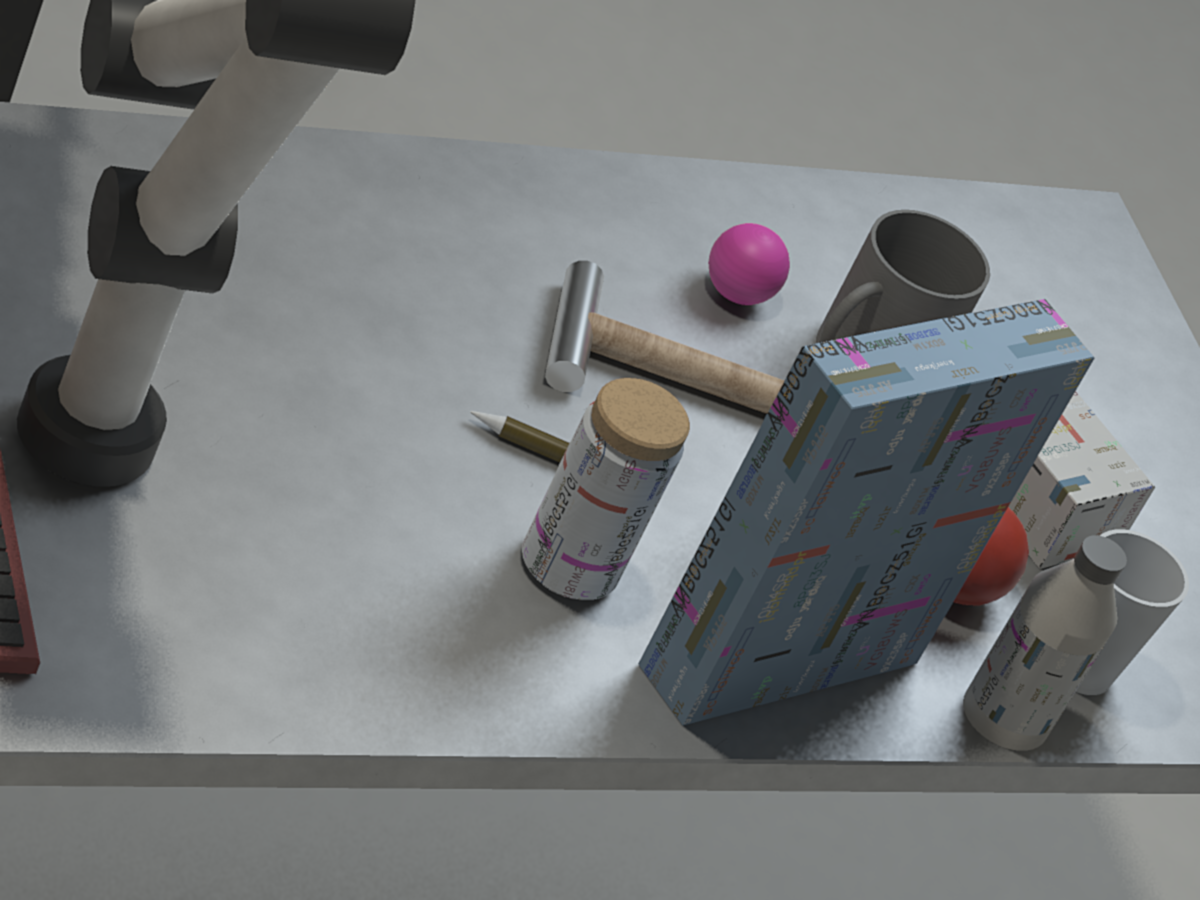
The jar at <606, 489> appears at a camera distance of 2.5 m.
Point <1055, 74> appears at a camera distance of 4.7 m.
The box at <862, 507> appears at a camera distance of 2.5 m.
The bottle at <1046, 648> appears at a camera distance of 2.6 m.
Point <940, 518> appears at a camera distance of 2.5 m.
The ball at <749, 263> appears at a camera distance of 2.8 m.
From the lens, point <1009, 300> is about 3.0 m away.
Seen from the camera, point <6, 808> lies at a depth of 3.4 m.
